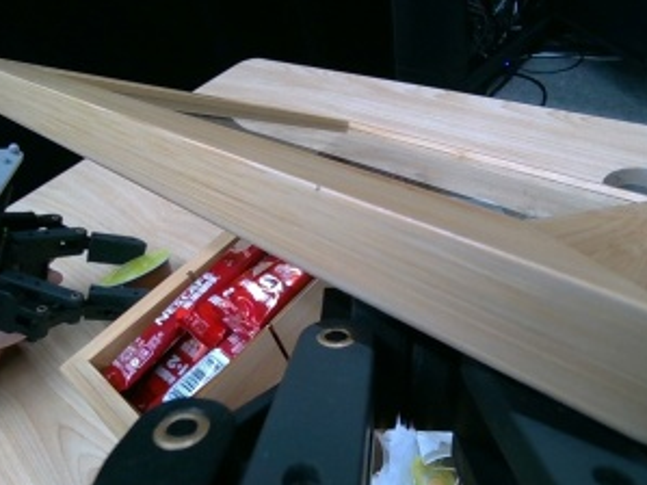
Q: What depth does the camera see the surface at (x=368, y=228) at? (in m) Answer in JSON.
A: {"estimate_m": 0.067}
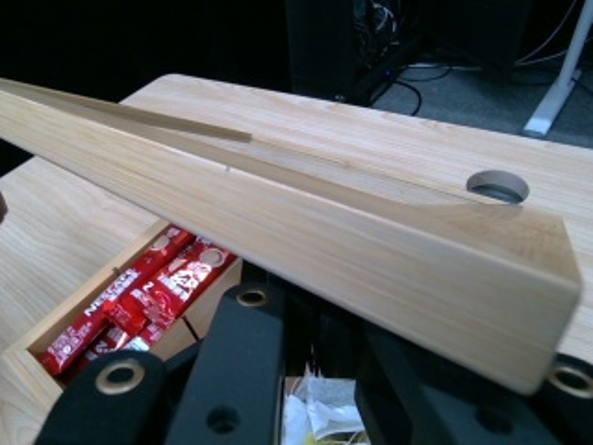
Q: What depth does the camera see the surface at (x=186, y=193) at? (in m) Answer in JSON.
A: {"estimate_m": 0.074}
